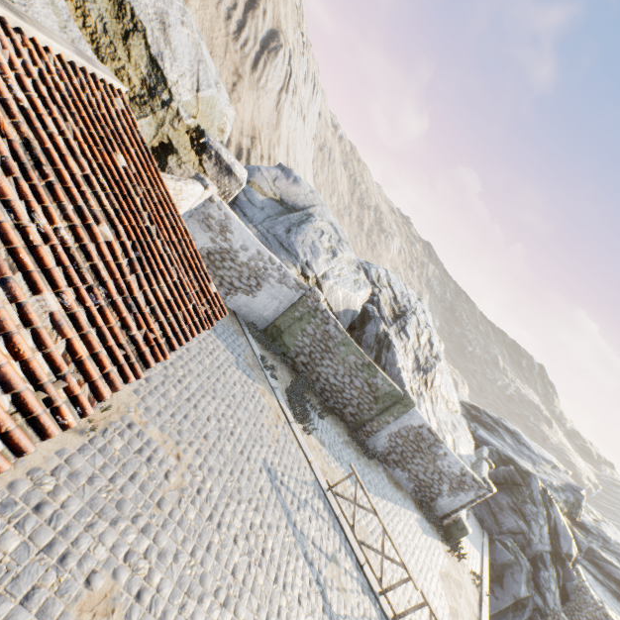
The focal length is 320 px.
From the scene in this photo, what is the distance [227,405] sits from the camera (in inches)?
365

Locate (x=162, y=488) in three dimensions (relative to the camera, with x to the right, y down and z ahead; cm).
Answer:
(-287, 349, 618)

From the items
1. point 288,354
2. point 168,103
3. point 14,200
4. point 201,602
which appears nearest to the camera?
point 14,200

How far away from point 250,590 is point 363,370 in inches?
356

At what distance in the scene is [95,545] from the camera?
4810mm

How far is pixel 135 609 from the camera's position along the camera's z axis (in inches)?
183

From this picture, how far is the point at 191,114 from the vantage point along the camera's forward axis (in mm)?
11881

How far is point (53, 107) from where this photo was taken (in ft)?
12.6

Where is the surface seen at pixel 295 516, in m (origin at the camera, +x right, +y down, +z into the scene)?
(-0.38, 5.51, 8.41)

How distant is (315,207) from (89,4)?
1208 cm

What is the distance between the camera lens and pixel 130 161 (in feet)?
15.9

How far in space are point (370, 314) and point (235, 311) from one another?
26.9 feet

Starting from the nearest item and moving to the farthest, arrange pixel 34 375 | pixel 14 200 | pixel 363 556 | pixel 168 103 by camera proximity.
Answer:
pixel 34 375, pixel 14 200, pixel 363 556, pixel 168 103

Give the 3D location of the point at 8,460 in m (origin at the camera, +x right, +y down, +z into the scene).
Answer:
(-2.09, 1.04, 2.21)

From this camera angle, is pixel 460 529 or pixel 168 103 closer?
pixel 168 103

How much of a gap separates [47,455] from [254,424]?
210 inches

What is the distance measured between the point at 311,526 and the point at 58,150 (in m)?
9.65

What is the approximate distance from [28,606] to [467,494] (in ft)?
53.5

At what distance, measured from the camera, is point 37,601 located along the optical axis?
157 inches

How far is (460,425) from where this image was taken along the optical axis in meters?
25.1

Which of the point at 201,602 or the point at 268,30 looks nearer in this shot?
the point at 201,602

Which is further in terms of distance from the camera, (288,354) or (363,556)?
(288,354)

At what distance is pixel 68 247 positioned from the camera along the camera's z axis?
3.29m
